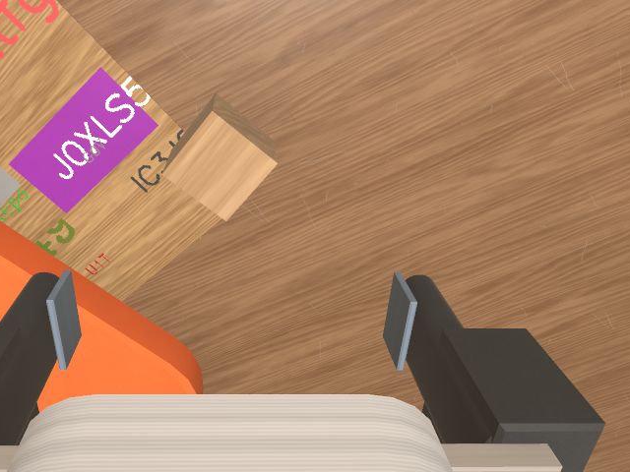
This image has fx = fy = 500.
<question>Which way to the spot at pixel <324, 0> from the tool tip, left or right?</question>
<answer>Right</answer>
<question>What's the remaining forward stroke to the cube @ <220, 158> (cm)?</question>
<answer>10.5 cm</answer>
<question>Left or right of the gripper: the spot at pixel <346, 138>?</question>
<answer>Right</answer>
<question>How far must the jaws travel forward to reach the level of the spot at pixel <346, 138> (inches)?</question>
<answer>5.7 in</answer>
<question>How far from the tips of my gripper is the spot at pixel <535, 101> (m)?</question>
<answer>0.221 m</answer>
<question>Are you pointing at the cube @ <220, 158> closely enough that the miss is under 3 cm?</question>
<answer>Yes</answer>
